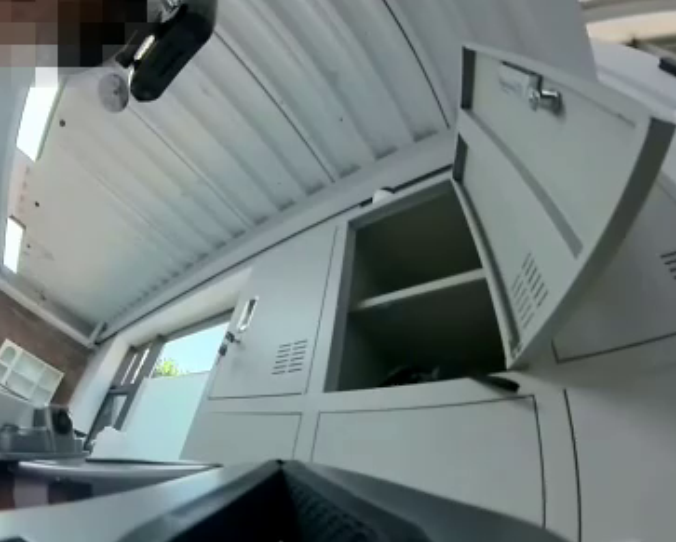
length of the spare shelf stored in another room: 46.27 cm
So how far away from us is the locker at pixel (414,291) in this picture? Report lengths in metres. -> 0.49 meters.
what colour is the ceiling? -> white
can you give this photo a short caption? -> open metal cabinet under a ridged ceiling
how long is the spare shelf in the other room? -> the spare shelf is 46.27 cm long.
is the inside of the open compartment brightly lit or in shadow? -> in shadow
